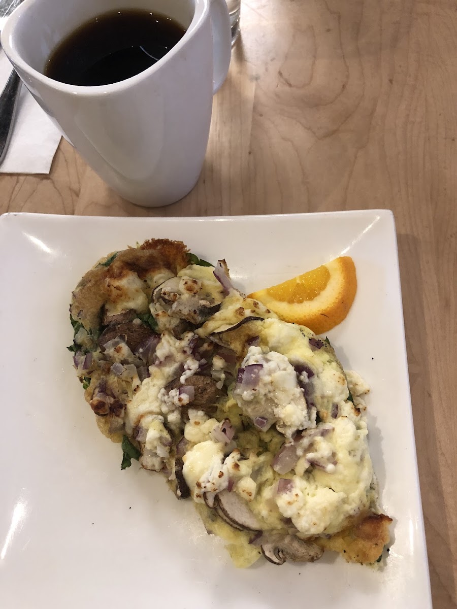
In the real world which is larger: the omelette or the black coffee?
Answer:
the omelette
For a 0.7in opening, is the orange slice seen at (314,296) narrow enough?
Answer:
no
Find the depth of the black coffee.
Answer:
12.8in
